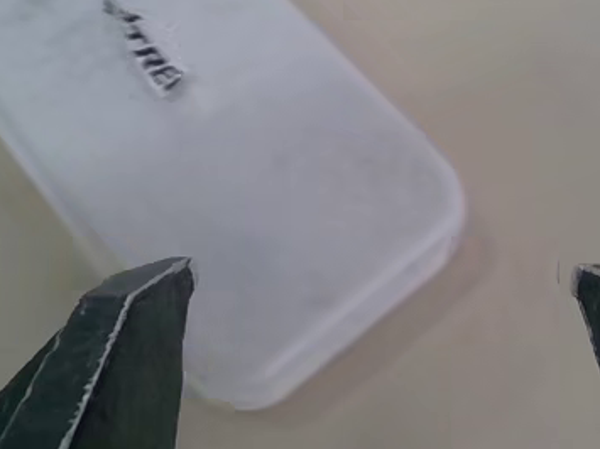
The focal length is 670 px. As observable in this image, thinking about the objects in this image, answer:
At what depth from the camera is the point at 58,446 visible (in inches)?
2.33

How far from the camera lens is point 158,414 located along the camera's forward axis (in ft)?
0.269

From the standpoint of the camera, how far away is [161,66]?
0.200 metres

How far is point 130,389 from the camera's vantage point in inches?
2.84

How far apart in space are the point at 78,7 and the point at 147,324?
0.524 feet

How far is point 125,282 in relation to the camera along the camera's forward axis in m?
0.084

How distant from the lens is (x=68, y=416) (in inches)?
2.43

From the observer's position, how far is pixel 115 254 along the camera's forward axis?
0.607 ft

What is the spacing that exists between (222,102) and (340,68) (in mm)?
37

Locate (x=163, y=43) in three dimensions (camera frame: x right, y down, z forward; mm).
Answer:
(-41, -55, 203)

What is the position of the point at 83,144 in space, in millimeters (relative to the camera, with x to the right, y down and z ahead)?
(-61, -23, 193)

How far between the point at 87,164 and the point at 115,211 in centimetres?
1.7

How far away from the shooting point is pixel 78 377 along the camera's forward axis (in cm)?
6.5

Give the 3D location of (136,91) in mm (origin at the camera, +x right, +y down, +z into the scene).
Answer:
(-48, -39, 197)

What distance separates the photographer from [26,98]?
19.9cm

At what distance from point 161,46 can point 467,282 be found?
11.4 cm
